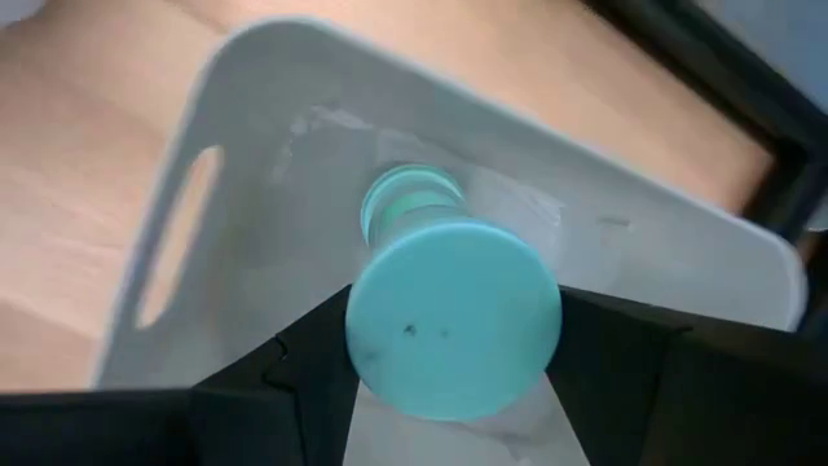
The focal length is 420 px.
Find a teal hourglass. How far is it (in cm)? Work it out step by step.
Position in the image: (446, 317)
Endpoints: (355, 282), (560, 310)
Apparent size = √((560 - 355)² + (310 - 282)²) = 207 px
Real size ≈ 4.2 cm
Depth = focal length · real size / apparent size = 420 · 4.2 / 207 = 8.5 cm
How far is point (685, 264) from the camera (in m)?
0.179
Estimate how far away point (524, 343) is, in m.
0.086
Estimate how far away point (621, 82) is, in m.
0.202
